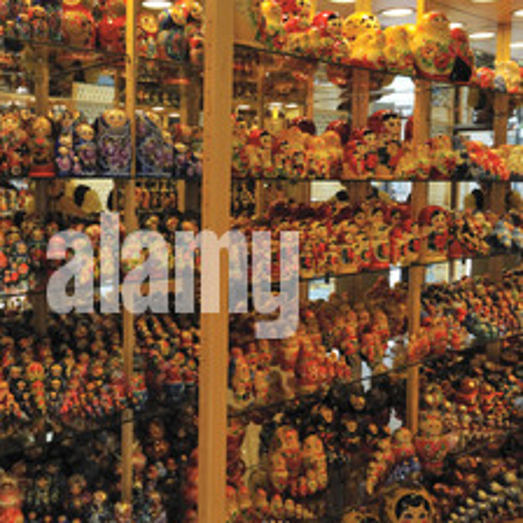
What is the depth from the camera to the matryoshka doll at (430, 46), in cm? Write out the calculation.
Edges: (426, 13), (438, 80)
True span across the view ≈ 24.6 cm
Span in the image = √((438 - 426)² + (80 - 13)²) = 68 px
Focal length ≈ 780 px
Distance from the camera = focal length × true span / span in the image = 780 × 24.6 / 68 = 282.2 cm
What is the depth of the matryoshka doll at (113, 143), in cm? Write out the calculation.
Edges: (112, 109), (115, 177)
True span across the view ≈ 17.9 cm
Span in the image = √((115 - 112)² + (177 - 109)²) = 68 px
Distance from the camera = focal length × true span / span in the image = 780 × 17.9 / 68 = 205.3 cm
